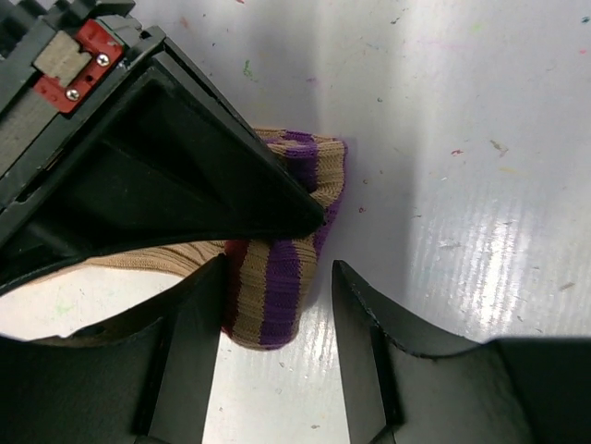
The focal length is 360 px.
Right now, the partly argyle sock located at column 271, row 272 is 11 mm from the gripper tips.
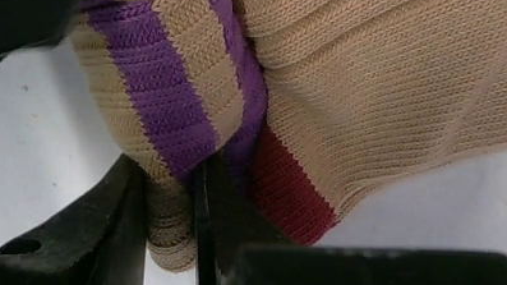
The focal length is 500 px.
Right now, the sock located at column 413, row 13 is 76 mm from the gripper tips.
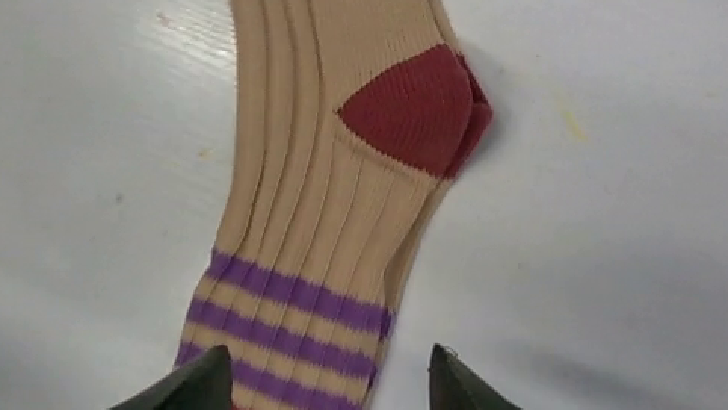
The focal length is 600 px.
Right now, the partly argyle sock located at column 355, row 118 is 101 mm from the gripper tips.
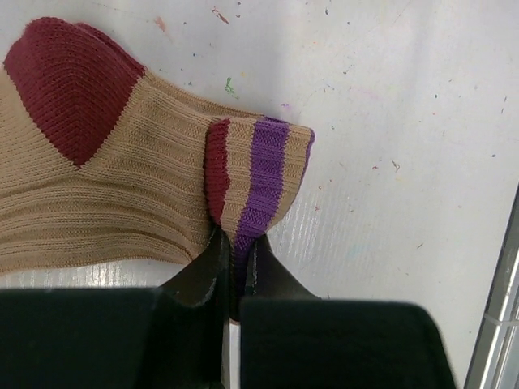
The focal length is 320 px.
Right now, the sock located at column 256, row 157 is 42 mm from the gripper tips.
